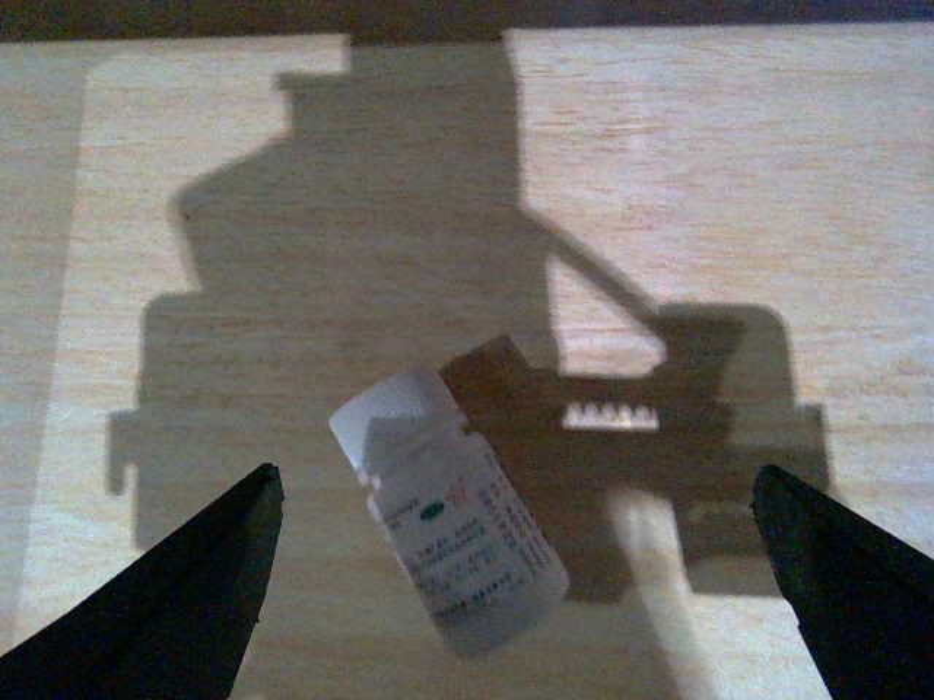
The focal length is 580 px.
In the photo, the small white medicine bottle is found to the left of the gripper.
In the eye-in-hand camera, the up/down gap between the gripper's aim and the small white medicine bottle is 0.8 cm down.
